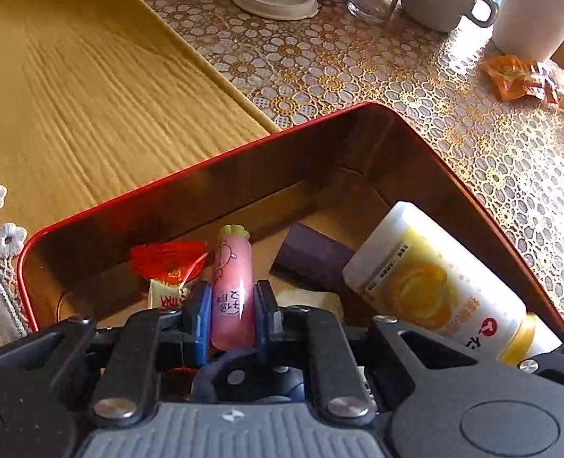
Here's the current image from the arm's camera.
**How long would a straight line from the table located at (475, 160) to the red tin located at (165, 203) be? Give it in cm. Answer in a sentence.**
The vector from the table located at (475, 160) to the red tin located at (165, 203) has a length of 23.4 cm.

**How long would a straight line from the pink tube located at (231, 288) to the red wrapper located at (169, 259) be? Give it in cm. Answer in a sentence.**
The vector from the pink tube located at (231, 288) to the red wrapper located at (169, 259) has a length of 3.3 cm.

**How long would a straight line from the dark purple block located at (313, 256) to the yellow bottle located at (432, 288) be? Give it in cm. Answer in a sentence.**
The vector from the dark purple block located at (313, 256) to the yellow bottle located at (432, 288) has a length of 5.8 cm.

